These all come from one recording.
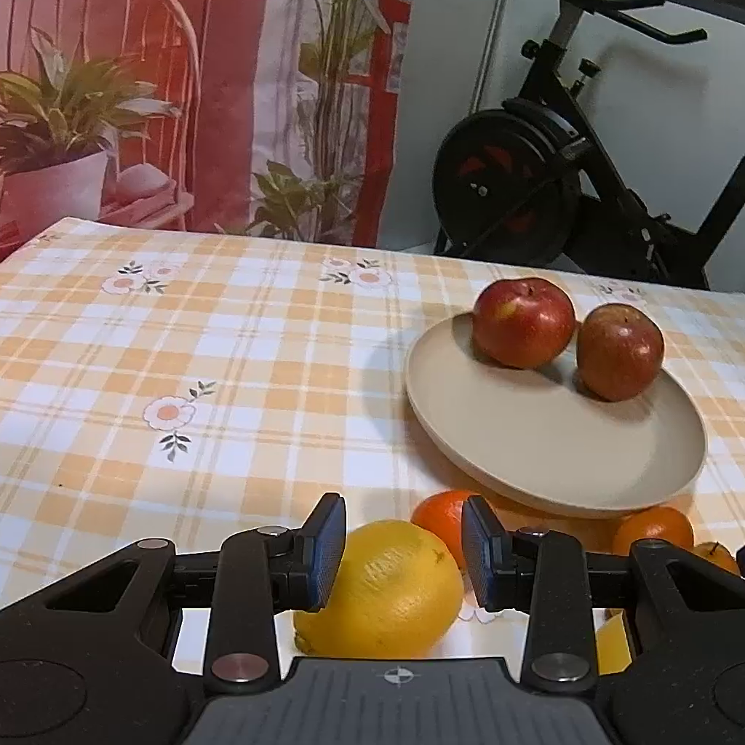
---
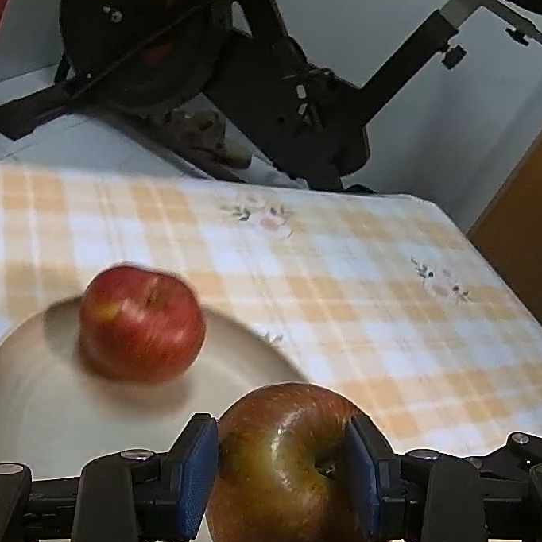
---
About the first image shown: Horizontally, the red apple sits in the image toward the right.
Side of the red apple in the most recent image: left.
